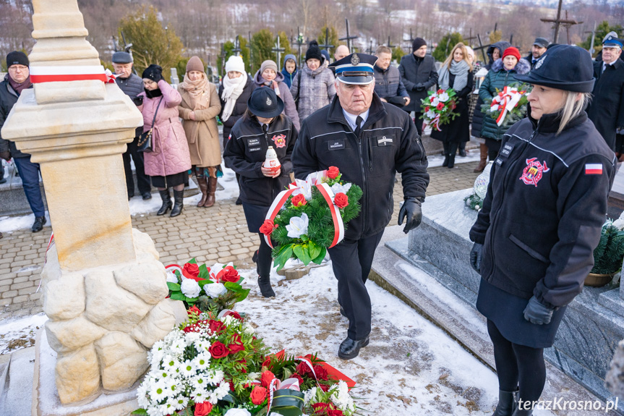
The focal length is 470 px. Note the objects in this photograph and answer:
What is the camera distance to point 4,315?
4.16m

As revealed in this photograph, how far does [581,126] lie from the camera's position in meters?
2.12

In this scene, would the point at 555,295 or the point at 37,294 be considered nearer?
the point at 555,295

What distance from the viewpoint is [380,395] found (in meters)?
2.85

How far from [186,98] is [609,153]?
5.47 m

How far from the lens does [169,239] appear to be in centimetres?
571

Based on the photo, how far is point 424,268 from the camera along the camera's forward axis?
4133 mm

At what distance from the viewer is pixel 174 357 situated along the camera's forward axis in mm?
2291

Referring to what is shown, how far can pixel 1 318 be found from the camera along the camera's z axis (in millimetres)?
4102

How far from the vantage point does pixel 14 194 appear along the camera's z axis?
6562mm

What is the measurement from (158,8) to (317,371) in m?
57.7

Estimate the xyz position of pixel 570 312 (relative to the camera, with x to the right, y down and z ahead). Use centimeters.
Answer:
(163, 66, 296)

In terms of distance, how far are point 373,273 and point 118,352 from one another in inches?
93.8

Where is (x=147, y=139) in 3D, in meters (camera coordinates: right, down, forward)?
(-2.15, -0.90, 6.13)

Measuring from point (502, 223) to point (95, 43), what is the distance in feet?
105

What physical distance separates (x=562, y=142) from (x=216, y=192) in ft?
19.4

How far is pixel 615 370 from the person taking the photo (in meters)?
1.01

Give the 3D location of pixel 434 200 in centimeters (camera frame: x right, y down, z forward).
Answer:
(117, -8, 449)

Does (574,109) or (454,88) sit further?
(454,88)

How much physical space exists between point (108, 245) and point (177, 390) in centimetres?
77

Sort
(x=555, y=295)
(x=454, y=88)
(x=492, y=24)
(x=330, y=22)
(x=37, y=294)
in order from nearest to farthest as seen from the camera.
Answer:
(x=555, y=295), (x=37, y=294), (x=454, y=88), (x=330, y=22), (x=492, y=24)

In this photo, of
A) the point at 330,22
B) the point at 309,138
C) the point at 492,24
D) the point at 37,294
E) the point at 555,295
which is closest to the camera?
the point at 555,295
